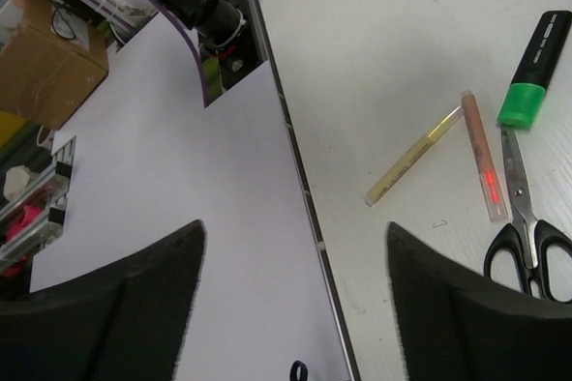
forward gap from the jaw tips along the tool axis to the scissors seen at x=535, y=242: 6.0cm
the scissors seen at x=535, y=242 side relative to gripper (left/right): right
